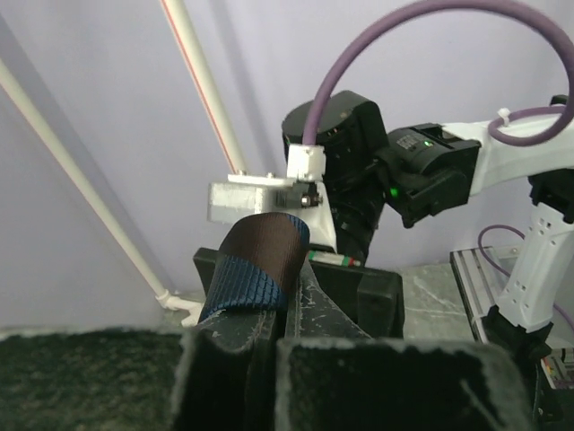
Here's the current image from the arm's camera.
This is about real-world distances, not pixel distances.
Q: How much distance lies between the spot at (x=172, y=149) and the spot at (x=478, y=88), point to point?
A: 0.588m
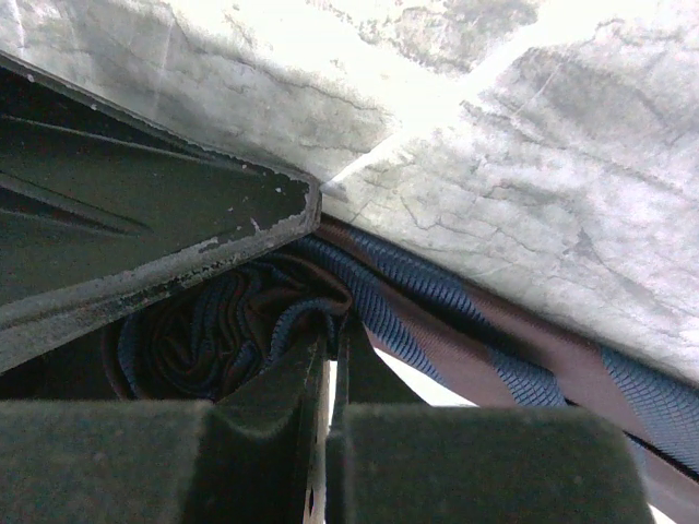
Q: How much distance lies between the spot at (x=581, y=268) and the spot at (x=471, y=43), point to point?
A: 0.049m
